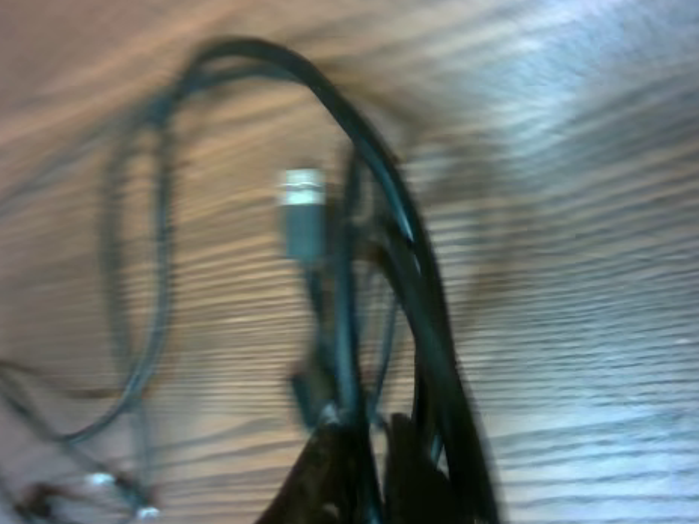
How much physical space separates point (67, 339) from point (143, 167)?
12.4cm

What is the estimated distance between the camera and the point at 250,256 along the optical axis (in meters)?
0.19

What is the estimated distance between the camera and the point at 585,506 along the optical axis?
0.515ft

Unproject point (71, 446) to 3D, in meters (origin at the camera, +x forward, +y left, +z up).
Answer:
(0.305, 0.168, -0.112)

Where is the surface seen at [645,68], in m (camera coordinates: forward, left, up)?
(0.115, -0.073, 0.048)

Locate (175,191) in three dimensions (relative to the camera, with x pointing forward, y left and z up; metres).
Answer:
(0.201, 0.070, 0.028)

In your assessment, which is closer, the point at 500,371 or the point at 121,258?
the point at 500,371

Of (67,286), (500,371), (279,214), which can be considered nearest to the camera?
(500,371)

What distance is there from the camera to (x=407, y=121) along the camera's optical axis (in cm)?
14.7

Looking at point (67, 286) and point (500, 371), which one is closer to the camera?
point (500, 371)

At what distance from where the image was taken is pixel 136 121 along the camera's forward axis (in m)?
0.20

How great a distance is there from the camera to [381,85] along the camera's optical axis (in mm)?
148

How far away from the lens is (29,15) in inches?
8.28

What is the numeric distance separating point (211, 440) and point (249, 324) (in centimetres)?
7.4

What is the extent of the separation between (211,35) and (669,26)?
0.14 meters

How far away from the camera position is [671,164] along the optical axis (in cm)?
11.8

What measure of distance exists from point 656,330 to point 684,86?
0.212 ft

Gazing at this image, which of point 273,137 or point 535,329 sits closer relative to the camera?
point 535,329

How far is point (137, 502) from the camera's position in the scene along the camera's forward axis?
288 mm

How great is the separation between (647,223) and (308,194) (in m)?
0.10

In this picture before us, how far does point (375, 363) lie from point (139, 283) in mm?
120

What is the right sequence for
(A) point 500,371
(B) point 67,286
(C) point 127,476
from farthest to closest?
(C) point 127,476, (B) point 67,286, (A) point 500,371

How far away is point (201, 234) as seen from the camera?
7.94 inches
